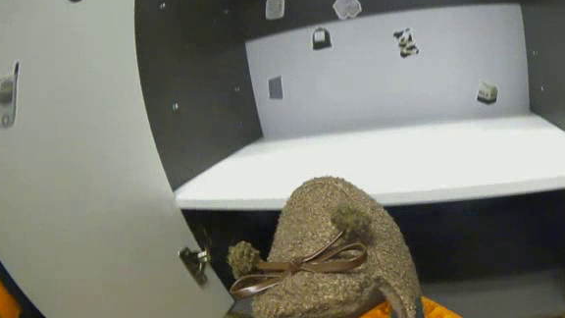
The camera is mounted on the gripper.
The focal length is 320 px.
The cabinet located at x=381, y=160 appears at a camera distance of 0.36 meters.
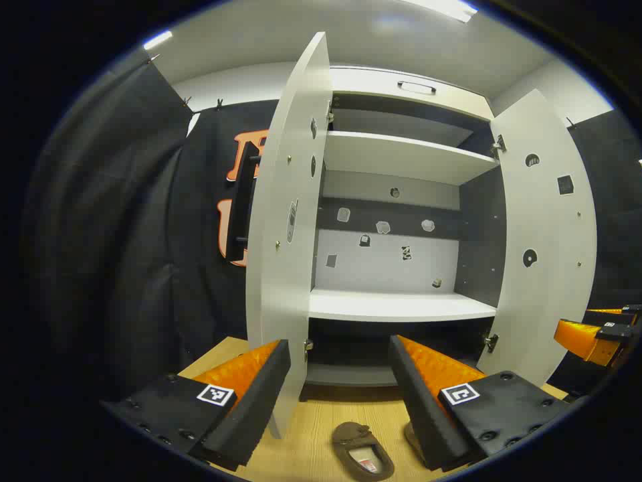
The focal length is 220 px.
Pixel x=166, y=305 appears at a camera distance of 0.75 meters.
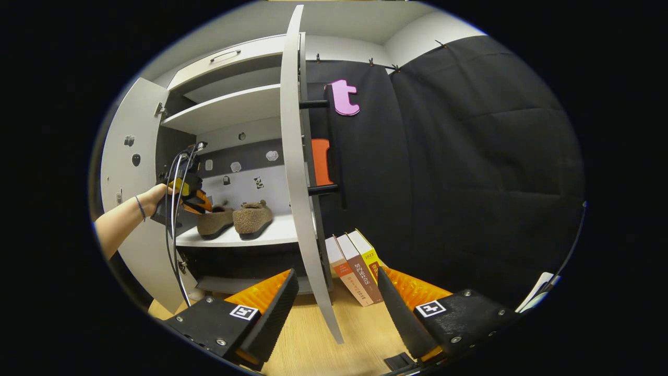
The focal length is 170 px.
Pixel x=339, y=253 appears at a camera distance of 0.45 meters.
